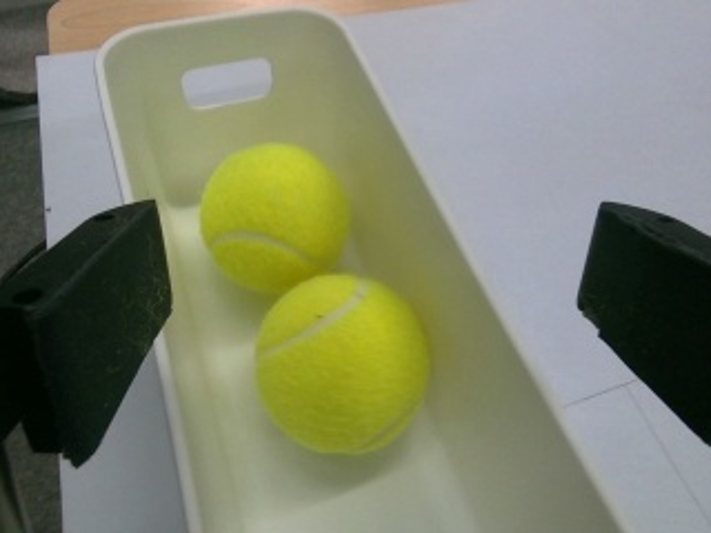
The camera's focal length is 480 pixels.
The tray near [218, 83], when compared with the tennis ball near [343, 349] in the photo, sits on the left.
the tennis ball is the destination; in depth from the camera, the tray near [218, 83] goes closer
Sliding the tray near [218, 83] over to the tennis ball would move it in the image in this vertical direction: down.
